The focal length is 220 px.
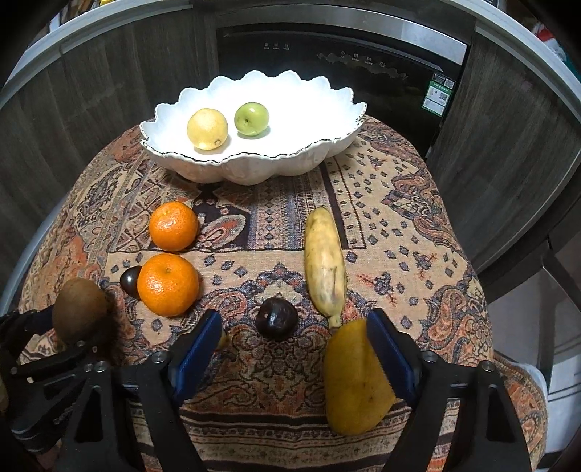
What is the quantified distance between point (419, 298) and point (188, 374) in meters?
0.18

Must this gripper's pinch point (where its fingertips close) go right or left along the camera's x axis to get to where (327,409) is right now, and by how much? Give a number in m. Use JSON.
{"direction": "right", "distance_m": 0.019}

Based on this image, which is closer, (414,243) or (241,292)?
(241,292)

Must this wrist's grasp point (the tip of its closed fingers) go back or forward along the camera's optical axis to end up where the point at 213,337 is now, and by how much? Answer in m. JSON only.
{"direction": "back", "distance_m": 0.029}

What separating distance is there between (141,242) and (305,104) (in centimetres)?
30.3

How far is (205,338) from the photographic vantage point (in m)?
0.09

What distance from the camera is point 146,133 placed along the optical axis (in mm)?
199

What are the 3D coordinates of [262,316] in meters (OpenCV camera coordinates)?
(-0.020, 0.044, 0.143)

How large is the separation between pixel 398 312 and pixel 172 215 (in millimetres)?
202

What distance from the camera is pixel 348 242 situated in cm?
19.7

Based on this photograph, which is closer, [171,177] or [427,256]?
[427,256]

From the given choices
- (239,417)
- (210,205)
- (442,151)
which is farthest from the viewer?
(442,151)

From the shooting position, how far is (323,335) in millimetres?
153

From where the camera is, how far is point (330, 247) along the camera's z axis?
6.50 inches

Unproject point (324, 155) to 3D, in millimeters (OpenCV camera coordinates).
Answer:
(27, -85, 187)

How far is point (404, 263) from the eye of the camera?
0.18 m

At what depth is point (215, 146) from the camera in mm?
251

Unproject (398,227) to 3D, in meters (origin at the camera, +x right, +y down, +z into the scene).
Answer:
(0.107, -0.022, 0.209)

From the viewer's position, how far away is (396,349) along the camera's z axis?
7.8 centimetres

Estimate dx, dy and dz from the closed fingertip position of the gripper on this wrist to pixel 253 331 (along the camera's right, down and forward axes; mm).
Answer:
(-30, 22, 23)

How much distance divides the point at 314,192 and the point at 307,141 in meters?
0.09

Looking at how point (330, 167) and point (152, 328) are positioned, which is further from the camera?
point (330, 167)

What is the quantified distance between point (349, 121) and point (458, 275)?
0.703 feet

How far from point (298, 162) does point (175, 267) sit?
131 millimetres

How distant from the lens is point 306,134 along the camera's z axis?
278 millimetres

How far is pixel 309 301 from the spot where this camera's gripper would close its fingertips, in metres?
0.04

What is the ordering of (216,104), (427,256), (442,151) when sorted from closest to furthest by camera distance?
(427,256) < (216,104) < (442,151)
